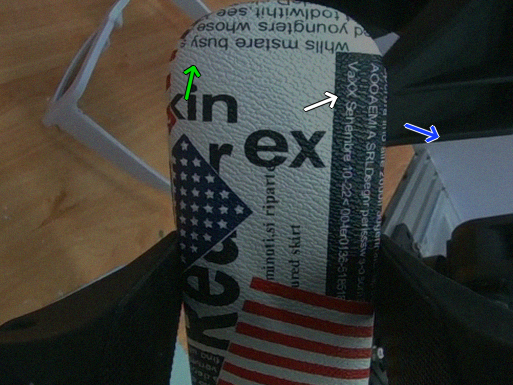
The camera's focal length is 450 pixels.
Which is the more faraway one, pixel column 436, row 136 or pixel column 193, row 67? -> pixel column 436, row 136
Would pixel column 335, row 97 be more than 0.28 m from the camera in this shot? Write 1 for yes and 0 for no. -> 0
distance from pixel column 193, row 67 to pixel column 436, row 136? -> 0.104 m
